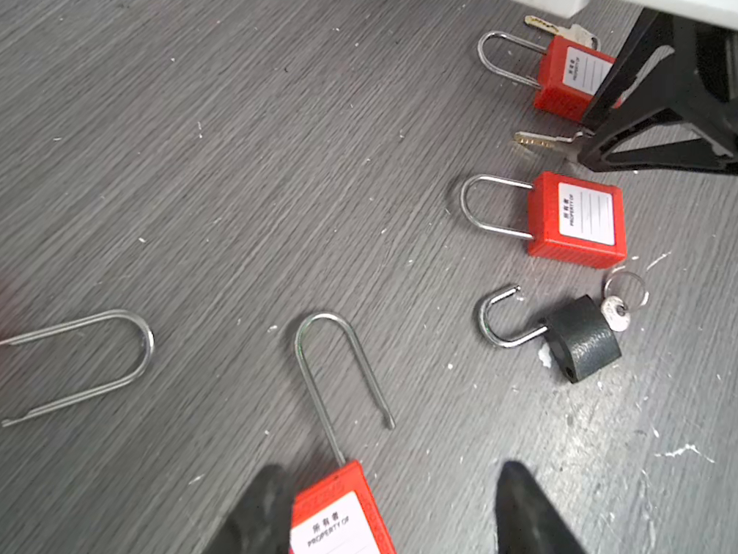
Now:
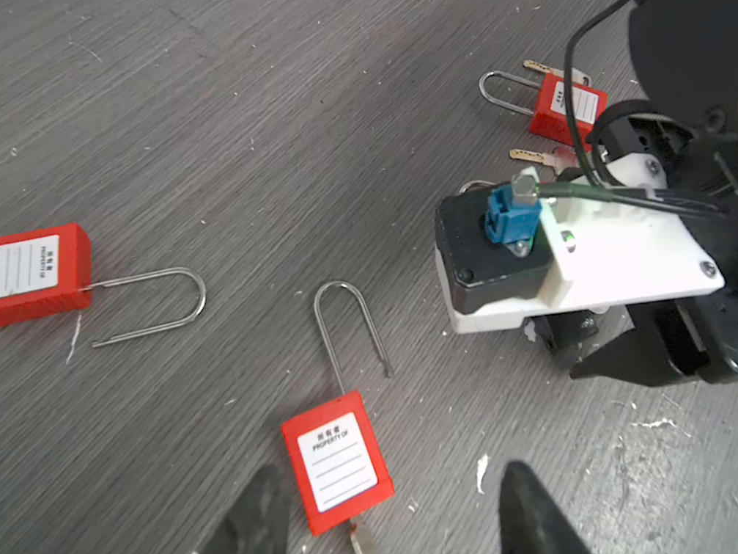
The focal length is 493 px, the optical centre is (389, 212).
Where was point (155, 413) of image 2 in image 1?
[99, 505]
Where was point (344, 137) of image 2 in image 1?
[317, 118]
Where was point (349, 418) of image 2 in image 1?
[350, 499]
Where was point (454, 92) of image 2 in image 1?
[446, 57]
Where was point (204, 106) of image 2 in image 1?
[132, 78]
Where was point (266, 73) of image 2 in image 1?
[211, 31]
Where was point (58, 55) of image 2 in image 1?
out of view
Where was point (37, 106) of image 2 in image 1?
out of view
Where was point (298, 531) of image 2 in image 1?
out of view
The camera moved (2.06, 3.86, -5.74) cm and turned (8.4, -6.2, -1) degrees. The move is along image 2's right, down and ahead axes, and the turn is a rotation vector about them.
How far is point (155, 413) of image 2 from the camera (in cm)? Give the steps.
Same point in image 1: (99, 505)
Lens distortion: small, but non-square pixels can throw off triangulation
Depth ≈ 23.9 cm
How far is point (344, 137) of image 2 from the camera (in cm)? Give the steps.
Same point in image 1: (317, 118)
Lens distortion: small
With the camera's turn undone = (317, 118) rotated by (-8.4, 6.2, 1) degrees = (373, 191)
Parallax in y = 191 - 137 = 54 px
Pixels from centre = 191 - 212 = -21 px
Depth = (focal length * move down - pixels from centre * move ahead) / parallax = (493 * 3.86 - (-21) * (-5.74)) / 54 = (1902.98 - 120.54) / 54 = 1782.44 / 54 = 33.0 cm
